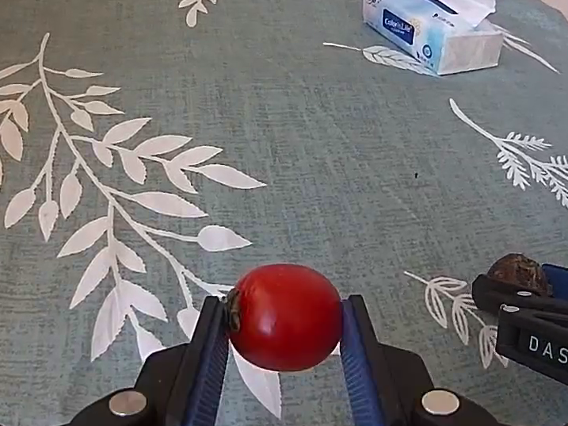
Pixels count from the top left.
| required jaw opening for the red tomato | 27 mm |
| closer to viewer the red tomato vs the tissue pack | the red tomato |
